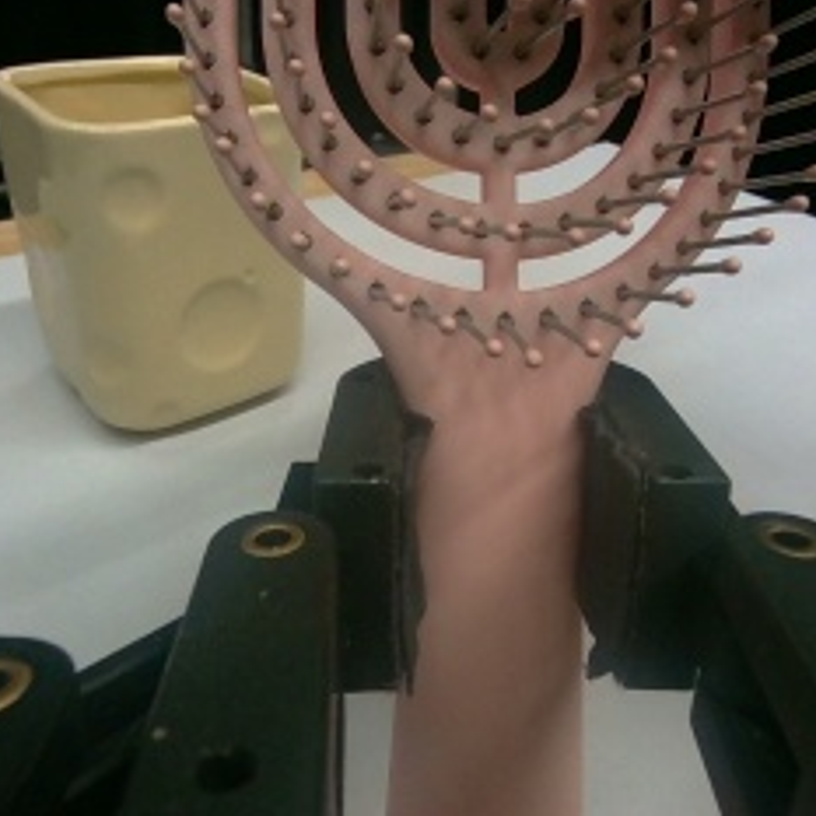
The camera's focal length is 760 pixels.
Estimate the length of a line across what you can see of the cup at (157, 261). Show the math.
Actual span ~ 12.8 cm
Endpoints: (91, 62), (207, 411)
Span in pixels = sqrt((207 - 91)**2 + (411 - 62)**2) = 368 px
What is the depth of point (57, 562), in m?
0.221
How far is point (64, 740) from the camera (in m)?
0.056
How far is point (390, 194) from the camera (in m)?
0.084
